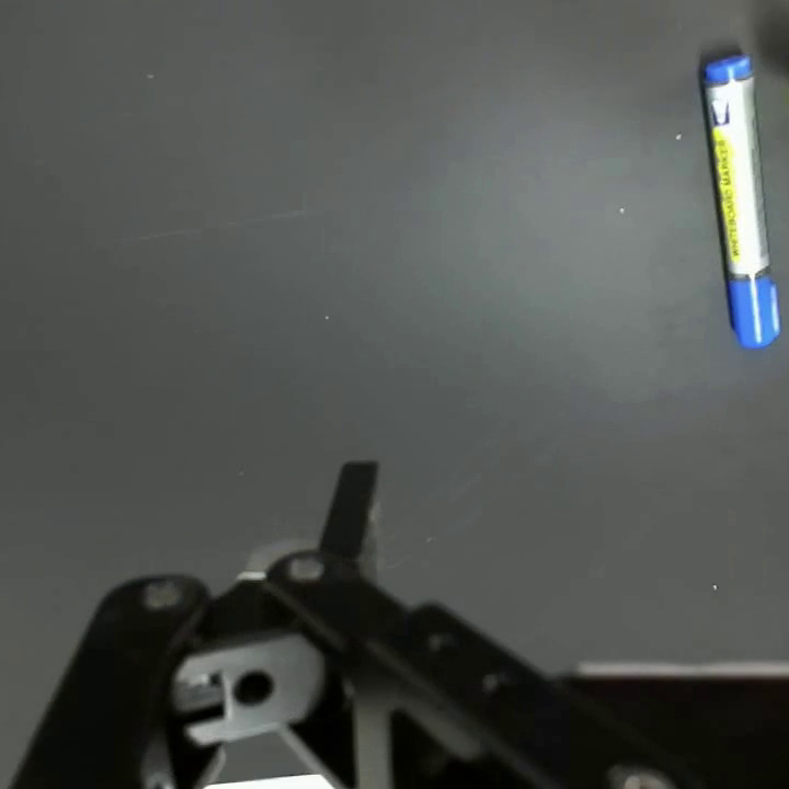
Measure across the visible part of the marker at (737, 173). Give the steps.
Real size ≈ 12.9 cm
Edges: (725, 57), (757, 347)
Size in the image = √((757 − 725)² + (347 − 57)²) = 292 px
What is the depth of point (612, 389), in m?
0.411
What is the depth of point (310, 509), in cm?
46.0
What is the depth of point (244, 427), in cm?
43.5
